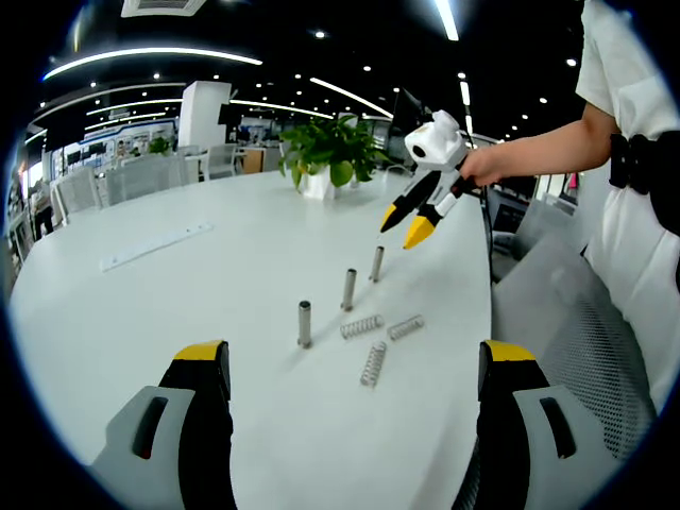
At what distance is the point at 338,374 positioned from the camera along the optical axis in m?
0.198

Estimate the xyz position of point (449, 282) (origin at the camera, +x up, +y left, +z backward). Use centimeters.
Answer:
(-6.1, -18.6, -38.2)

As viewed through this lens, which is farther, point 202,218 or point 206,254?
point 202,218

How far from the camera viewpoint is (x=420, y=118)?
185.8 cm

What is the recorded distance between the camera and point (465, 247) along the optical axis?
0.557 meters

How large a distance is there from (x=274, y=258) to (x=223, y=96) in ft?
20.480

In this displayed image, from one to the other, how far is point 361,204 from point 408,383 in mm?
645

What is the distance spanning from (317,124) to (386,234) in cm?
46.0

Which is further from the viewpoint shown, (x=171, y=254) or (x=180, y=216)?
(x=180, y=216)

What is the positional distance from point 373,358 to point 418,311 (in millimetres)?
111

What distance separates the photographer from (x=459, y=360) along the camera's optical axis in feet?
0.726

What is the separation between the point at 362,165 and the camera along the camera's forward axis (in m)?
0.748

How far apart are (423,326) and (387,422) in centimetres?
14.5

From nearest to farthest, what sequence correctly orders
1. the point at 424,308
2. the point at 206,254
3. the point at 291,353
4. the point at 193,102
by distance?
the point at 291,353 < the point at 424,308 < the point at 206,254 < the point at 193,102

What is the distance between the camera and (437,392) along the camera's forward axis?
183 mm

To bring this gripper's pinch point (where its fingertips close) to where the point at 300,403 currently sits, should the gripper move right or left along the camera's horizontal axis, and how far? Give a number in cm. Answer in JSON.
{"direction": "left", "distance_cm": 4.7}

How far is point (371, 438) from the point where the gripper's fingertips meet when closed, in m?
0.103

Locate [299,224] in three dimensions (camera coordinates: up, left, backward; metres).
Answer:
(0.058, 0.119, -0.530)

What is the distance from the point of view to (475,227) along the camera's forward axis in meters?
0.748

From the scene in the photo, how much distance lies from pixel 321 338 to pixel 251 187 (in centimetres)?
78.8

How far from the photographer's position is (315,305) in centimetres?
28.8

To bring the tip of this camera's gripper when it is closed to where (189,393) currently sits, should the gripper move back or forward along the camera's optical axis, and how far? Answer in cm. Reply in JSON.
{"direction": "back", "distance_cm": 6.3}

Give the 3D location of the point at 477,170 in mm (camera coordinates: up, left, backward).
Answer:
(117, -192, -282)

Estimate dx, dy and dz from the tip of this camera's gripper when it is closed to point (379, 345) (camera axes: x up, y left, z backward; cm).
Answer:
(-5.1, -3.1, -12.2)

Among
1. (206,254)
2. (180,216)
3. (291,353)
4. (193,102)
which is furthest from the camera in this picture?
(193,102)

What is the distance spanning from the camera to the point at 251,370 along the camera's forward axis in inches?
7.18
